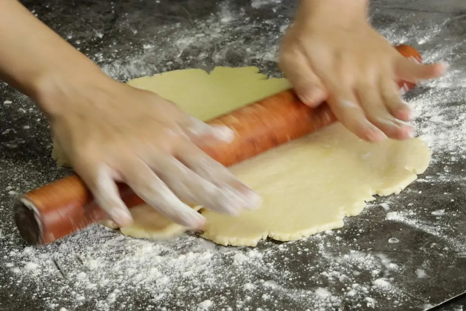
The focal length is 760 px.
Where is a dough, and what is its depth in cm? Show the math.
Position in the image: (283, 170)
Opposite edges: (56, 145), (400, 190)
Apparent span = √((400 - 56)² + (190 - 145)²) = 347 px
True span ≈ 29.3 cm
Distance from the camera = focal length × true span / apparent span = 760 × 29.3 / 347 = 64.2 cm
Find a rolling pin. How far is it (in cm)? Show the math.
Position in the image: (248, 143)
Opposite edges: (19, 227), (419, 62)
Apparent span = √((419 - 19)² + (227 - 62)²) = 433 px
True span ≈ 34.8 cm
Distance from the camera = focal length × true span / apparent span = 760 × 34.8 / 433 = 61.1 cm
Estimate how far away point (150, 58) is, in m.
0.841
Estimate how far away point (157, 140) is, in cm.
57.5
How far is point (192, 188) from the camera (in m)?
0.555
